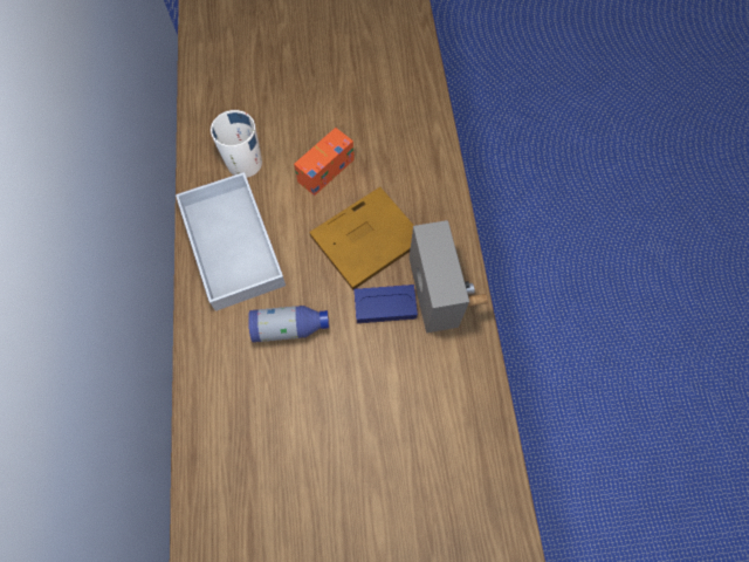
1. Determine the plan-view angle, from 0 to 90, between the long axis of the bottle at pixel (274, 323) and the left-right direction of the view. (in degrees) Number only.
6
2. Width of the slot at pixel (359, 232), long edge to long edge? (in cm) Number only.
2.1
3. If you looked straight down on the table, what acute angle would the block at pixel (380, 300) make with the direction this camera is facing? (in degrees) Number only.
85
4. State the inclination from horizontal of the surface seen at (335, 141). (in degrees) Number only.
0
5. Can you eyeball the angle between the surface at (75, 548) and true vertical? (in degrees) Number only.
0
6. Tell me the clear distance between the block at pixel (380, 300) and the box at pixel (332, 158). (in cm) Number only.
20.9
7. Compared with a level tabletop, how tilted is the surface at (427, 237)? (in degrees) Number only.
0
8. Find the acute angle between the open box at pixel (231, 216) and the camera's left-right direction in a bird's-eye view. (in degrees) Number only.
68
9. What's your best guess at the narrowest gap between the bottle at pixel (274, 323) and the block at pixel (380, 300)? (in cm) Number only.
4.6
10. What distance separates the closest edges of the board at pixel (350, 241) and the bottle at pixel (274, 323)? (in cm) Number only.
6.3
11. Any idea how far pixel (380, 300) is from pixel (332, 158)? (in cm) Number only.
27.3
